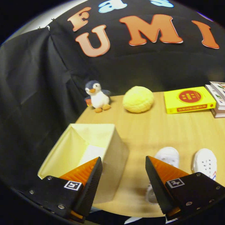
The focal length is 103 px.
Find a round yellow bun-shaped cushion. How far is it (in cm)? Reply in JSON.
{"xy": [138, 99], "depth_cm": 47.1}
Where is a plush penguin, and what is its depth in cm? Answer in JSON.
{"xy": [98, 97], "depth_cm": 60.4}
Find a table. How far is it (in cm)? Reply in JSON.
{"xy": [184, 131], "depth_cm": 35.6}
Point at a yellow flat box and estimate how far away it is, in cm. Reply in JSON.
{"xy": [188, 99], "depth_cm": 41.7}
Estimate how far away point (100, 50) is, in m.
0.61
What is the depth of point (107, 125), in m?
0.27
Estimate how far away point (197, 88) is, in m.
0.45
